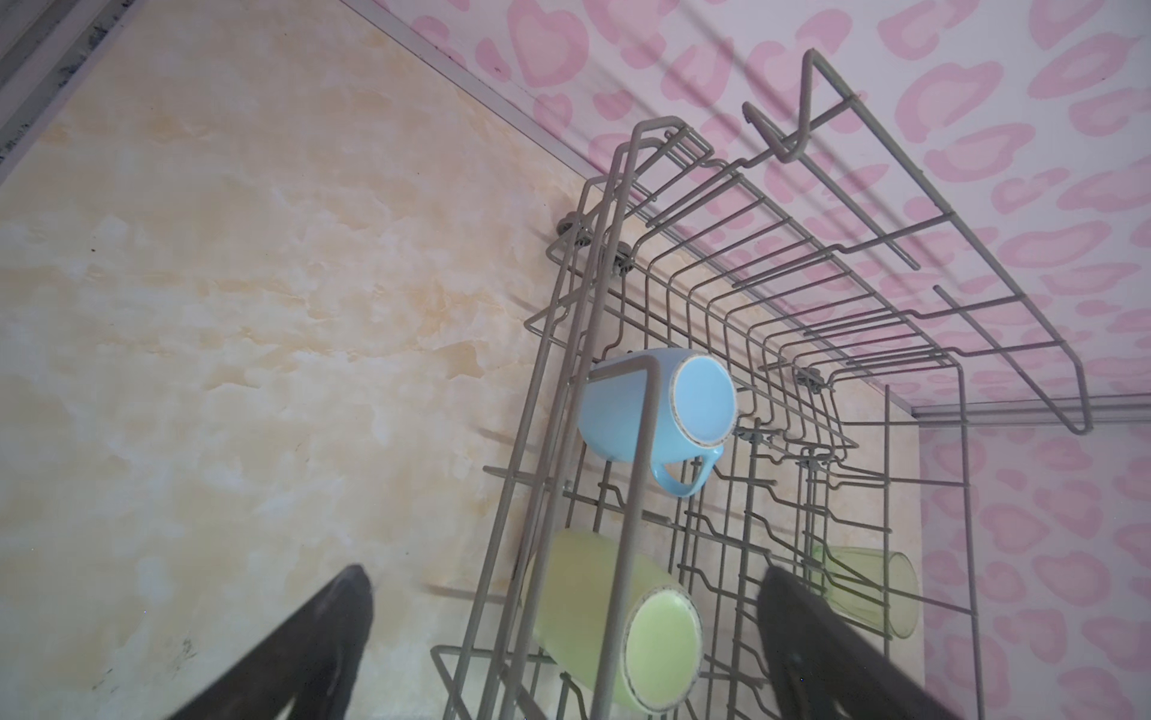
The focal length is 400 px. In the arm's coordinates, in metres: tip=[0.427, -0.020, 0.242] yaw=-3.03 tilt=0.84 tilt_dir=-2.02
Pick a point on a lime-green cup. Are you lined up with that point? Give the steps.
Lime-green cup: pixel (661, 656)
Where the gripper would land if lowered straight down: (390, 500)
Offset right in the image ≈ 0.120 m
Offset up in the image ≈ -0.071 m
Image right, in the arm's axes = (cos(yaw), sin(yaw)) = (cos(-3.03), sin(-3.03)) = (-0.994, -0.111)
Image up, in the arm's axes = (-sin(yaw), cos(yaw)) = (0.111, -0.994)
Move = offset right * image right + offset up * image up = 0.120 * (-0.994, -0.111) + (-0.071) * (0.111, -0.994) = (-0.127, 0.057) m
New position = tip + move = (0.427, -0.020) + (-0.127, 0.057) = (0.300, 0.037) m
Length of the move = sqrt((-0.127)^2 + 0.057^2) = 0.139 m
Lined up (within 0.02 m)? 0.139 >= 0.02, so no
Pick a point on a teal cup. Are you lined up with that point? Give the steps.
Teal cup: pixel (697, 391)
Where the gripper would land if lowered straight down: (390, 500)
Offset right in the image ≈ 0.154 m
Offset up in the image ≈ 0.065 m
Image right, in the arm's axes = (cos(yaw), sin(yaw)) = (cos(-3.03), sin(-3.03)) = (-0.994, -0.111)
Image up, in the arm's axes = (-sin(yaw), cos(yaw)) = (0.111, -0.994)
Move = offset right * image right + offset up * image up = 0.154 * (-0.994, -0.111) + 0.065 * (0.111, -0.994) = (-0.146, -0.082) m
New position = tip + move = (0.427, -0.020) + (-0.146, -0.082) = (0.281, -0.102) m
Length of the move = sqrt((-0.146)^2 + (-0.082)^2) = 0.167 m
Lined up (within 0.02 m)? 0.167 >= 0.02, so no
